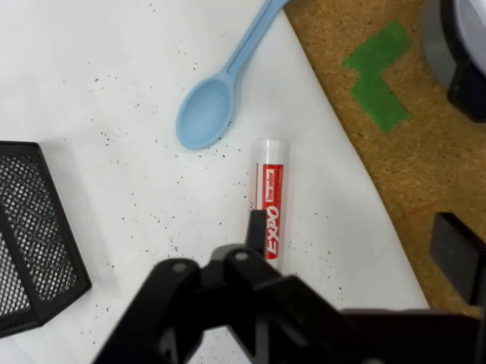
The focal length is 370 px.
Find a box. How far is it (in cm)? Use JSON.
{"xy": [32, 218], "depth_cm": 22.9}
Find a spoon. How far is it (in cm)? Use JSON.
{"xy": [216, 93], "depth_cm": 24.8}
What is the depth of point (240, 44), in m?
0.244
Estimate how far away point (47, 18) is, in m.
0.245
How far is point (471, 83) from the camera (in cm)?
20.0
